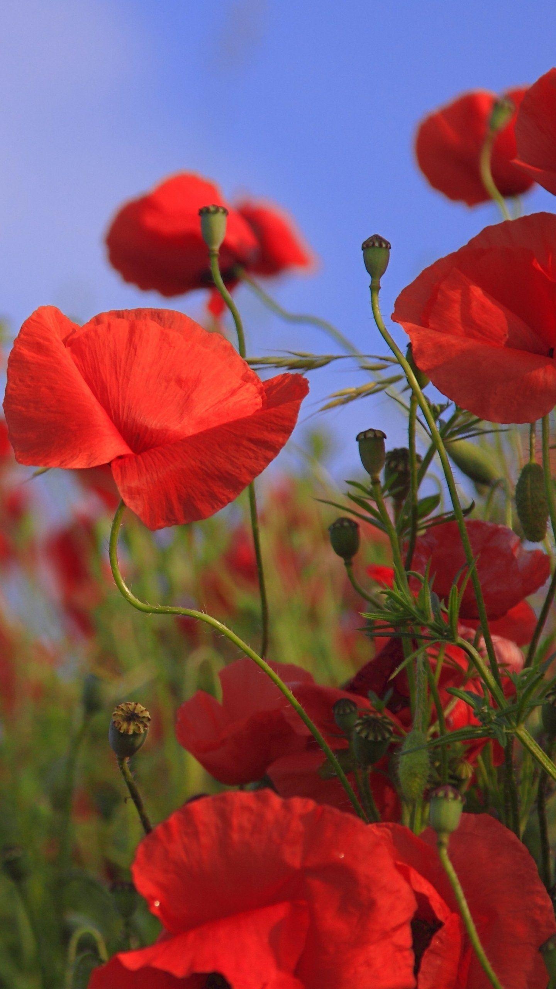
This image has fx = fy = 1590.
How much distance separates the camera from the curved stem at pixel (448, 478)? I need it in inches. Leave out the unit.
15.5
